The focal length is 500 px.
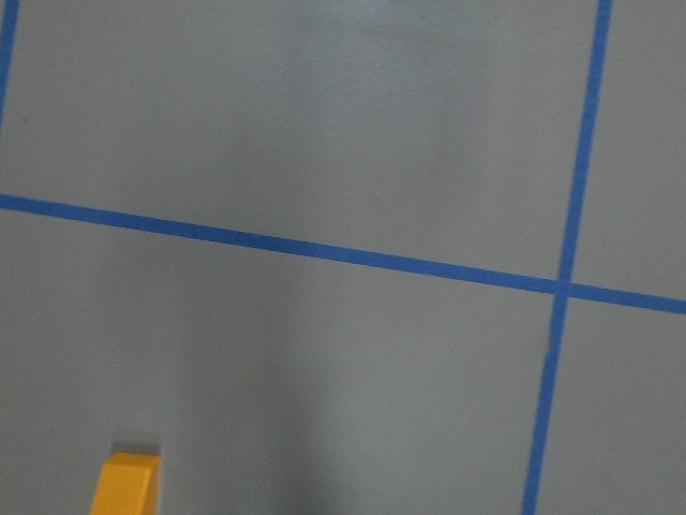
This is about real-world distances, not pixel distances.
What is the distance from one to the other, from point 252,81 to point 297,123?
0.138 feet

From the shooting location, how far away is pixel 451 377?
346 mm

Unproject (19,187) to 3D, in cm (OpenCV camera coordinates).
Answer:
(-22.0, -4.7, 33.6)

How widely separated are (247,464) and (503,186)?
0.262 meters

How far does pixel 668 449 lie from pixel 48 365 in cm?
43.8

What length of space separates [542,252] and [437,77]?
14.1 centimetres

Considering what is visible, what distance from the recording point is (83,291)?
338mm

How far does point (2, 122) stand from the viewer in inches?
13.16

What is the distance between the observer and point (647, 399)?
1.148ft

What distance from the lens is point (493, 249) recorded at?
1.127ft

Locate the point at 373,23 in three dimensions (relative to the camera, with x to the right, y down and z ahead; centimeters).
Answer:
(2.0, -15.9, 33.8)

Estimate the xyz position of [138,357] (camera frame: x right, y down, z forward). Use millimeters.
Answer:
(-141, 70, 340)

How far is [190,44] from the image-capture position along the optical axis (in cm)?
33.6

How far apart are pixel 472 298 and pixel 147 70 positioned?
27.1 centimetres

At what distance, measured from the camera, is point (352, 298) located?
0.343 meters

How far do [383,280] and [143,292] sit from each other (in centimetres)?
16.5

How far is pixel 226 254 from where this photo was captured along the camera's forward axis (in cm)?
34.0

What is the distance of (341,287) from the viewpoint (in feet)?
1.123
